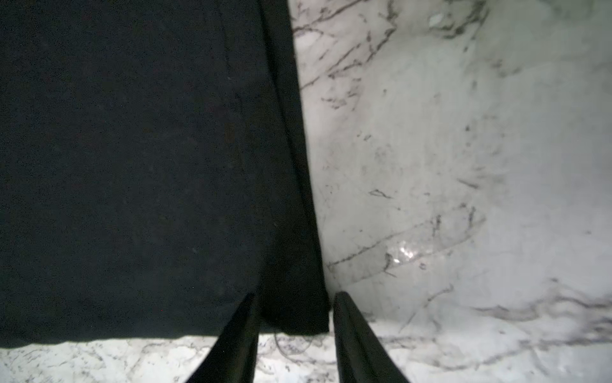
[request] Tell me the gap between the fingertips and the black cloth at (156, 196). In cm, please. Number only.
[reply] 8.2
